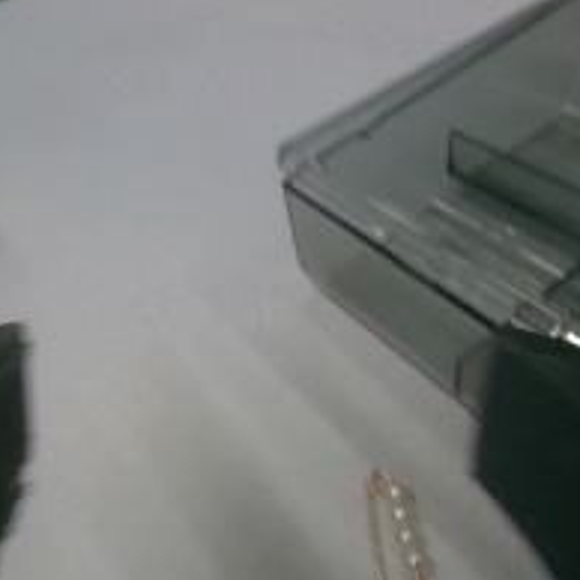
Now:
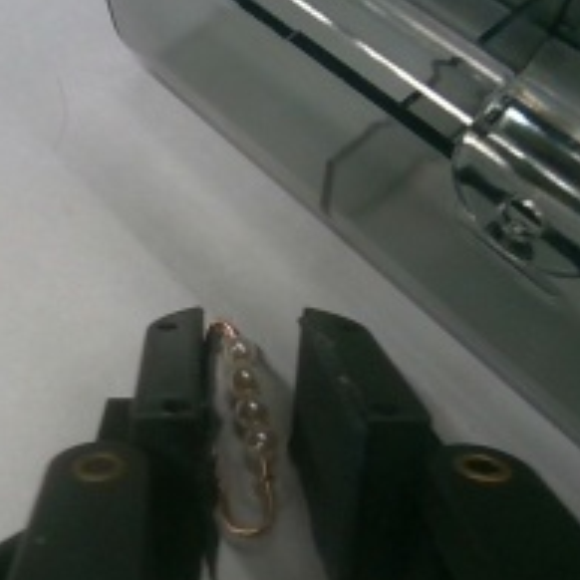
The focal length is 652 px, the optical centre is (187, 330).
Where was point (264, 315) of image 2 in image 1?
[414, 467]
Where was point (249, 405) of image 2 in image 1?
[403, 533]
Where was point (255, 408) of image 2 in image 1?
[410, 536]
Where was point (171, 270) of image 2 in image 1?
[343, 433]
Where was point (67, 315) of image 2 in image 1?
[266, 462]
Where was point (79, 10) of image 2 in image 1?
[268, 249]
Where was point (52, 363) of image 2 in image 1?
[256, 495]
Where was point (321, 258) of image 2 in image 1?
[456, 427]
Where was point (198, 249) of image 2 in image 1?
[362, 418]
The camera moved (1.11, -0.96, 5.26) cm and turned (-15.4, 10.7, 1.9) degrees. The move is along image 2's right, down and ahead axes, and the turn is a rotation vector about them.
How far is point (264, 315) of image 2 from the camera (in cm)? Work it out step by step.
In image 1: (414, 467)
Lens distortion: small
Corrected for the turn = (414, 467) rotated by (15.4, -10.7, -1.9) degrees = (282, 282)
Shift in y = 282 − 315 = -33 px
Pixels from centre = 282 − 330 = -48 px
Depth = (focal length × move down − pixels from centre × move ahead) ÷ shift = (652 × (-0.96) − (-48) × 5.26) ÷ (-33) = (-625.92 − (-252.48)) ÷ (-33) = -373.44 ÷ (-33) = 11.3 cm
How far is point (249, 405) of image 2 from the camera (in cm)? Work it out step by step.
In image 1: (403, 533)
Lens distortion: small
Corrected for the turn = (403, 533) rotated by (15.4, -10.7, -1.9) degrees = (271, 342)
Shift in y = 342 − 405 = -63 px
Pixels from centre = 342 − 330 = 12 px
Depth = (focal length × move down − pixels from centre × move ahead) ÷ shift = (652 × (-0.96) − 12 × 5.26) ÷ (-63) = (-625.92 − 63.12) ÷ (-63) = -689.04 ÷ (-63) = 10.9 cm
